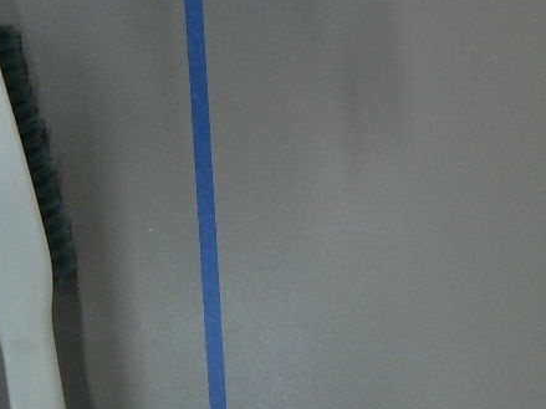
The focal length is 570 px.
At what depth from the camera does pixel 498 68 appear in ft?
1.091

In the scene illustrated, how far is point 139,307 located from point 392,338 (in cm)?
15.1

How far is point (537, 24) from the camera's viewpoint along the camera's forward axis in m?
0.331

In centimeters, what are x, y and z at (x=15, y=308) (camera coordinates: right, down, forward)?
(-12.5, 5.1, 28.1)

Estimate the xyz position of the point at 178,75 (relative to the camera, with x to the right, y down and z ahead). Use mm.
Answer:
(-53, -73, 320)

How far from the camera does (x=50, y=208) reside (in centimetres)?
31.8

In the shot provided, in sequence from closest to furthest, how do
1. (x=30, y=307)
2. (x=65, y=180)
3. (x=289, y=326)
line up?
(x=30, y=307) < (x=65, y=180) < (x=289, y=326)

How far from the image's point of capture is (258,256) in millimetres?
337

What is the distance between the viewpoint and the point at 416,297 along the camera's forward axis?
34.7 centimetres

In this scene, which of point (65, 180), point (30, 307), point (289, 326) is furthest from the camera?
point (289, 326)

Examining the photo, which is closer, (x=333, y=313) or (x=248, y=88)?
(x=248, y=88)

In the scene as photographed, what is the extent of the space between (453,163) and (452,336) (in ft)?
0.344

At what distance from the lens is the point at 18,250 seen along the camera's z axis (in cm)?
28.0

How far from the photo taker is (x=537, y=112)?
338mm

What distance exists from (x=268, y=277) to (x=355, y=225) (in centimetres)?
6.0

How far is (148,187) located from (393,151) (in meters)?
0.143

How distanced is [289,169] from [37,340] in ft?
0.520

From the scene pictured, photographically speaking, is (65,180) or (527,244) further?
(527,244)

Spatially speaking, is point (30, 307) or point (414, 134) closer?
point (30, 307)

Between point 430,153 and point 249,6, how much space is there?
0.441 feet

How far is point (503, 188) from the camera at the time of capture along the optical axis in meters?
0.342

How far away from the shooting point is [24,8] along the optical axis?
0.309 meters

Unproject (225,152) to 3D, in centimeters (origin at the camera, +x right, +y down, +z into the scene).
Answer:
(-2.7, -3.0, 32.7)
